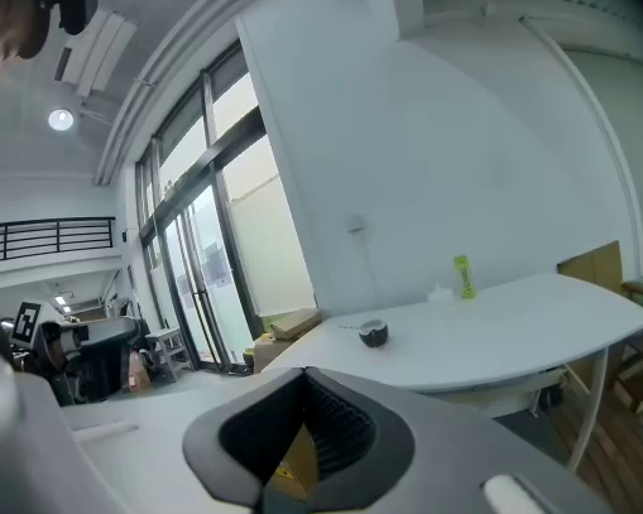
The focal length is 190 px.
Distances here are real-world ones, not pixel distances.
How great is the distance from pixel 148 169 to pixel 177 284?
250.7 cm

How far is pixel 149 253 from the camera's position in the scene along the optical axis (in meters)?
2.920

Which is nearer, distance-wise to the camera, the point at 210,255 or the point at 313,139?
the point at 313,139

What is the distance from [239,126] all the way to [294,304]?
1915mm

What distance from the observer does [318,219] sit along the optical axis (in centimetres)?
121.0

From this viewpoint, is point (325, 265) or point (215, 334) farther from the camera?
point (215, 334)

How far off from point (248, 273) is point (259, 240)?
1.275ft

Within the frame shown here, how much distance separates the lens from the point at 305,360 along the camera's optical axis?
2.075 feet

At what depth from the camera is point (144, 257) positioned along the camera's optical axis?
2.941 meters

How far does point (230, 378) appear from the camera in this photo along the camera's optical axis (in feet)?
6.767

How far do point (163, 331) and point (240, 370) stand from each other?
167.1 centimetres

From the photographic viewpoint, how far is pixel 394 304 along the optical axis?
3.473ft

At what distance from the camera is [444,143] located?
0.907 m

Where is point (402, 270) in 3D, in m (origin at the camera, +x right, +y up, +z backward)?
(0.456, -0.073, -1.037)

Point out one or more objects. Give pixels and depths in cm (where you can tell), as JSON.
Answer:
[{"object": "green straw", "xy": [465, 274], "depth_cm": 71.1}, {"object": "white table", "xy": [510, 327]}]

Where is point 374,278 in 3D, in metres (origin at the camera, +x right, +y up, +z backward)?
(0.312, -0.123, -1.099)

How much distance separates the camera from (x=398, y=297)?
1.050 metres

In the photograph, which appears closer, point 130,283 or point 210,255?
point 210,255
